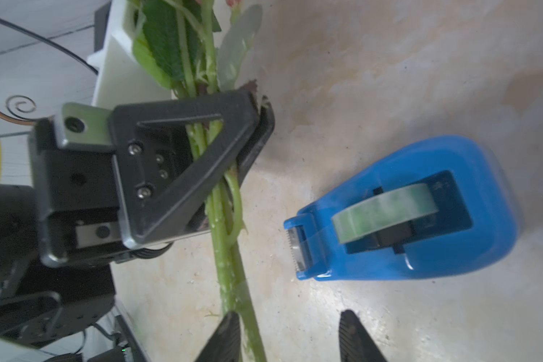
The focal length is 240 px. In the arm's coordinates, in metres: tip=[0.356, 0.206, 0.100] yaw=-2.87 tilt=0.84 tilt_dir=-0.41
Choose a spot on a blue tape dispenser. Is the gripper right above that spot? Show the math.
Blue tape dispenser: at (431, 181)
Spot straight below the gripper: (354, 272)
Error right in the picture ≈ 0.039 m
Error up in the picture ≈ 0.048 m
Picture right, in the arm's axes = (cos(yaw), sin(yaw)) = (cos(-2.87), sin(-2.87)) = (-0.963, -0.268)
Picture up, in the arm's axes = (-sin(yaw), cos(yaw)) = (0.268, -0.963)
Move = error right × picture right + error up × picture up = 0.039 × (-0.963, -0.268) + 0.048 × (0.268, -0.963) = (-0.025, -0.057) m
Target = tip + move = (0.356, 0.206) + (-0.025, -0.057) = (0.331, 0.149) m
Length of the move = √((-0.025)² + (-0.057)²) = 0.062 m
Lined up (within 0.02 m)? 0.062 ≥ 0.02, so no
